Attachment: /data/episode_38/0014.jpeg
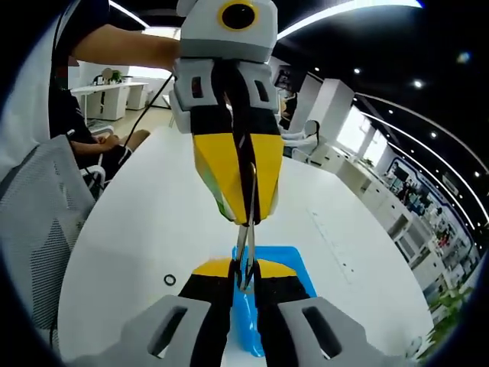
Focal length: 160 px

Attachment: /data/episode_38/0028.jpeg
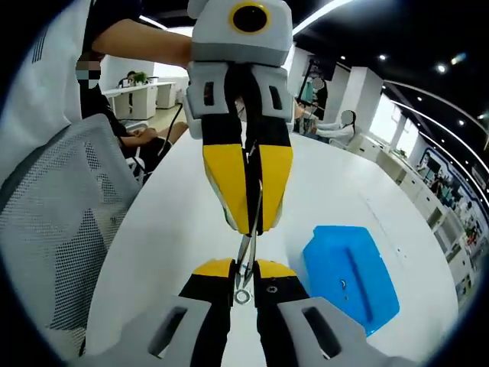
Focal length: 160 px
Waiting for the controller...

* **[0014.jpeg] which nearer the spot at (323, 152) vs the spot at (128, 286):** The spot at (128, 286).
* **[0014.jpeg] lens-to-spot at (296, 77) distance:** 1.51 m.
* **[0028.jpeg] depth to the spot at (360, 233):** 0.22 m.
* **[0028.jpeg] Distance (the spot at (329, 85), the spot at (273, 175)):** 4.93 m.
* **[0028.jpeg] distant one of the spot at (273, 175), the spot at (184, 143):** The spot at (184, 143).
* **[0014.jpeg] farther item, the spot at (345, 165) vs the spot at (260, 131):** The spot at (345, 165).
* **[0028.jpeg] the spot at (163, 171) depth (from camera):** 0.31 m.
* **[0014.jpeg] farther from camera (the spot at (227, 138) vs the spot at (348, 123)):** The spot at (348, 123).
